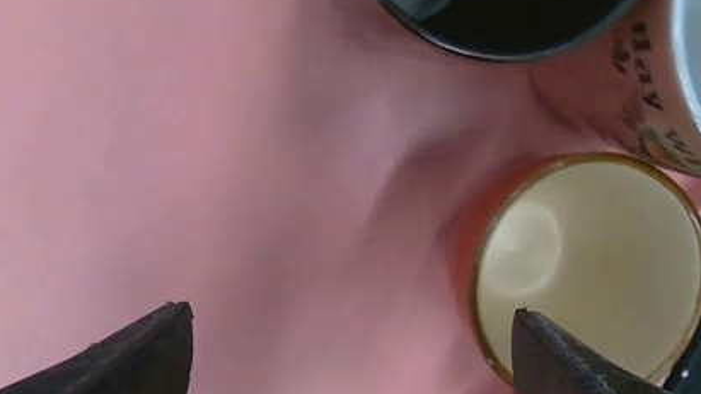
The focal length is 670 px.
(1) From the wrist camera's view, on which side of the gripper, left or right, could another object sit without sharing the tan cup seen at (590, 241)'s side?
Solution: left
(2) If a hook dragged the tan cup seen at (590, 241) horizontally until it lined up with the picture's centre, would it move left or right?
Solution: left
